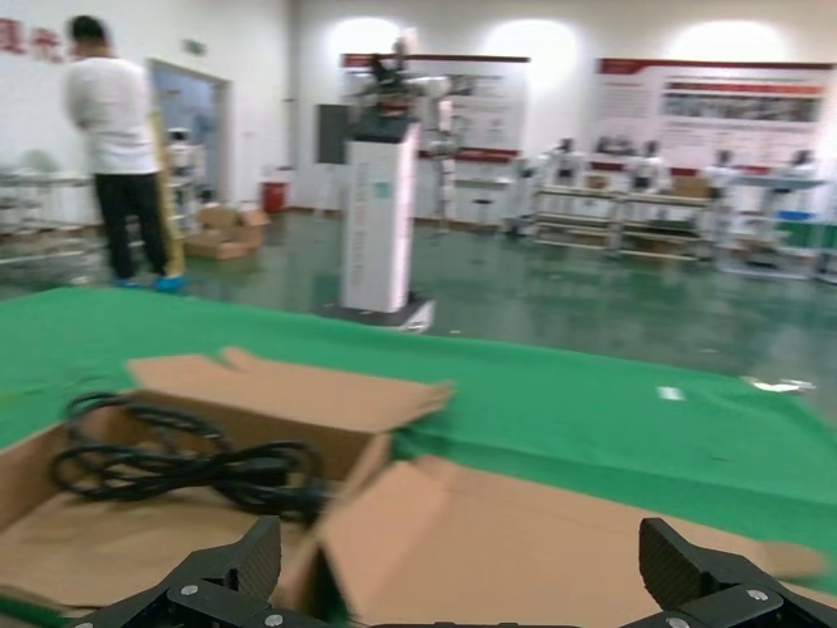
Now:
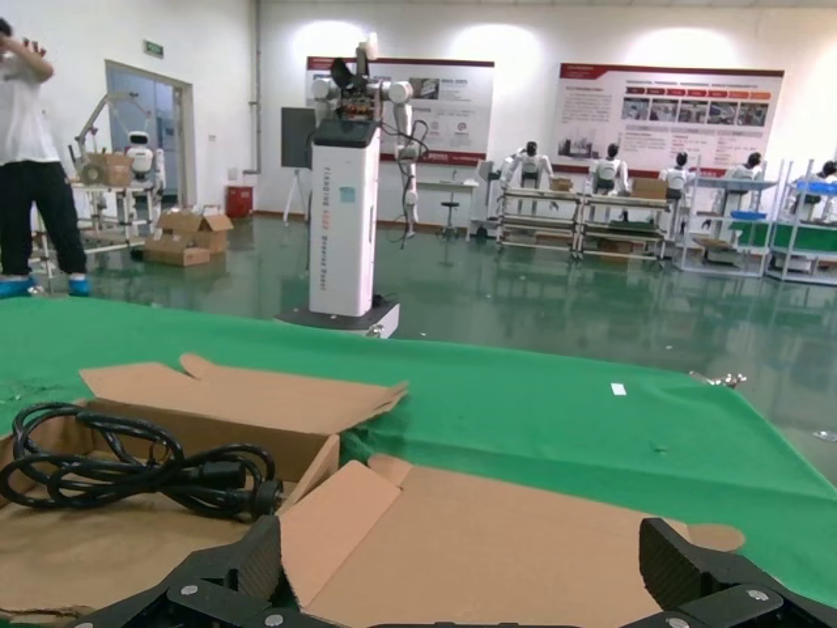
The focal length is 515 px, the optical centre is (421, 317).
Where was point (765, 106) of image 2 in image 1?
[813, 101]
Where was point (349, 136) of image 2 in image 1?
[385, 132]
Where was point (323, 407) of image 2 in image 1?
[367, 404]
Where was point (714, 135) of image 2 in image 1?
[758, 131]
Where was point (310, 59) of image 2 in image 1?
[346, 56]
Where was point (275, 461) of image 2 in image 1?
[322, 458]
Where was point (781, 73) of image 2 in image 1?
[830, 66]
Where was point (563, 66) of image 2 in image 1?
[601, 61]
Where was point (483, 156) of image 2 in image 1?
[517, 153]
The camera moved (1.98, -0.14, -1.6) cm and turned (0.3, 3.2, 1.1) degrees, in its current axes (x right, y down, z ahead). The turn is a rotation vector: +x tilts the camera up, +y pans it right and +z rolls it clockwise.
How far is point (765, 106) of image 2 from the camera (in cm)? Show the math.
In image 1: (813, 101)
Lens distortion: small
With the camera's turn undone = (813, 101) rotated by (-0.3, -3.2, -1.1) degrees = (765, 106)
Parallax in x = 765 − 765 = 0 px, too small to triangulate
Depth ≈ 568.9 cm
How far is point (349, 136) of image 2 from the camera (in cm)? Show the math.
In image 1: (385, 132)
Lens distortion: small
With the camera's turn undone = (385, 132) rotated by (-0.3, -3.2, -1.1) degrees = (353, 135)
Parallax in x = 353 − 349 = 4 px, too small to triangulate
Depth ≈ 243.9 cm
